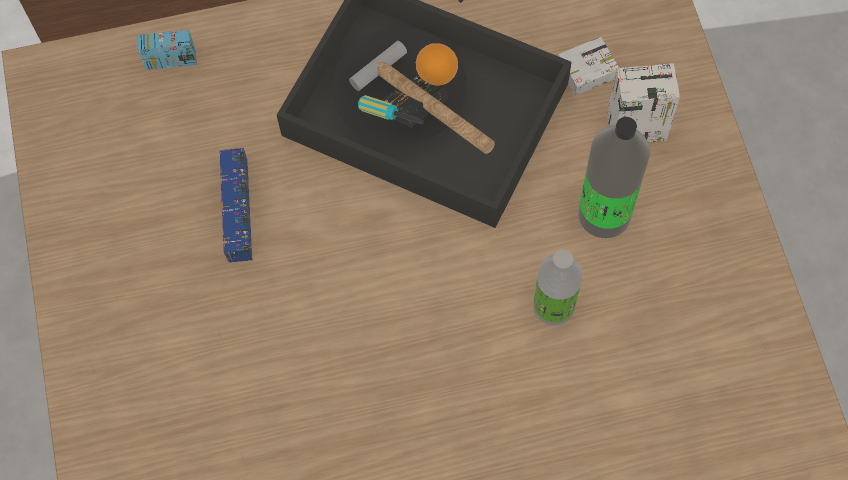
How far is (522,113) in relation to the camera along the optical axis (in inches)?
92.86

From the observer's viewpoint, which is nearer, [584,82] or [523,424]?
[523,424]

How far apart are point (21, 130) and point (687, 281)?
1.15 metres

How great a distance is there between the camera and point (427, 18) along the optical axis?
2.39m

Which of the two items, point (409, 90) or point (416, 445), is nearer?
point (416, 445)

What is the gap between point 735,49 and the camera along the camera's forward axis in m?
3.49

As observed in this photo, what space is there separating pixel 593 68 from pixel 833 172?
48.28 inches

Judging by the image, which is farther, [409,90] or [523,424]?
[409,90]

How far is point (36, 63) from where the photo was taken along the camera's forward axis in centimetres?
241.8

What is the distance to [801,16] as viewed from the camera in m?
3.53

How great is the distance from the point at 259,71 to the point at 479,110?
1.278 ft

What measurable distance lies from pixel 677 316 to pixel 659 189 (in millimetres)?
225

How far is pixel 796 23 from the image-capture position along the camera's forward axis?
351.8 centimetres

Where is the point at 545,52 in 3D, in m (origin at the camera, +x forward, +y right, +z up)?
(2.322, 0.204, 0.315)

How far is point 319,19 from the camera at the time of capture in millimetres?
2443

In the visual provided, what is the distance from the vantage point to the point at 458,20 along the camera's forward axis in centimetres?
234.9

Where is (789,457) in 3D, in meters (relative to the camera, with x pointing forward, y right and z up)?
(2.121, 0.560, -0.333)
